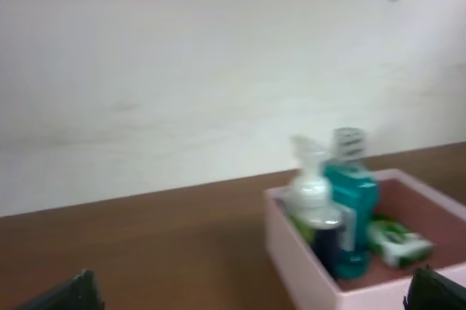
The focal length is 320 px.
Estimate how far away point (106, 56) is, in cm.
52.5
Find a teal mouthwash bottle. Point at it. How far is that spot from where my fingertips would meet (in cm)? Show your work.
Where the fingertips would meet: at (253, 286), depth: about 9.5 cm
Teal mouthwash bottle: at (355, 185), depth: about 33.3 cm
Ahead = object depth - fingertip depth = 33.3 - 9.5 = 23.8 cm
Right of the fingertips: about 10.4 cm
Down from the fingertips: about -2.1 cm
Straight-line distance = sqrt(ahead^2 + right^2 + down^2) = sqrt(23.8^2 + 10.4^2 + (-2.1)^2) = 26.1 cm
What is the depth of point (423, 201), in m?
0.402
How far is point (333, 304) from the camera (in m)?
0.251
